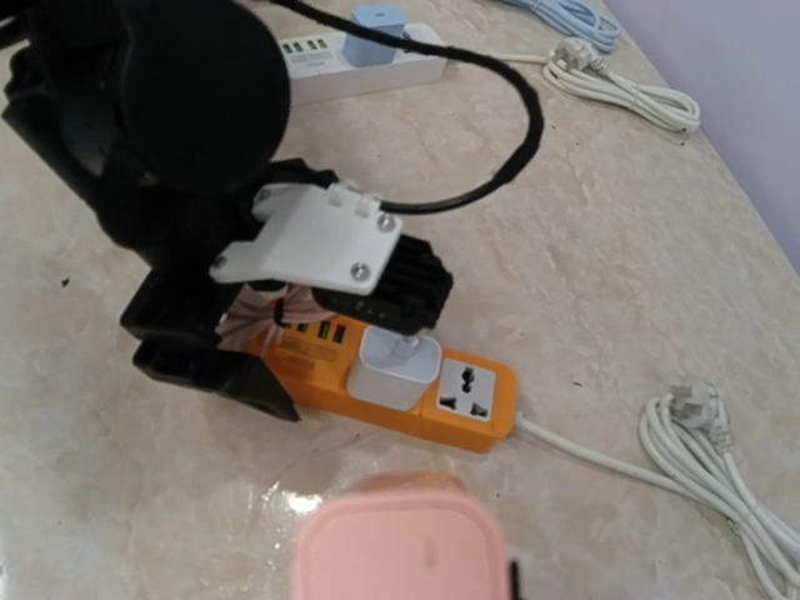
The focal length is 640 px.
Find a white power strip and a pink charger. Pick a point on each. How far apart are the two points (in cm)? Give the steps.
White power strip: at (323, 75), depth ≈ 48.8 cm
Pink charger: at (401, 543), depth ≈ 7.6 cm
Gap across the image ≈ 21.6 cm
Depth gap = 48.8 - 7.6 = 41.2 cm
Total distance = √(gap across the image² + depth gap²) = √(21.6² + 41.2²) = 46.5 cm
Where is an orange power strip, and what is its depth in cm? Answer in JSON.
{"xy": [315, 355], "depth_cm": 36.1}
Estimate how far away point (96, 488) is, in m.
0.32
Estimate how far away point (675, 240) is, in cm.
54.0
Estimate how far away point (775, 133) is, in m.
0.58
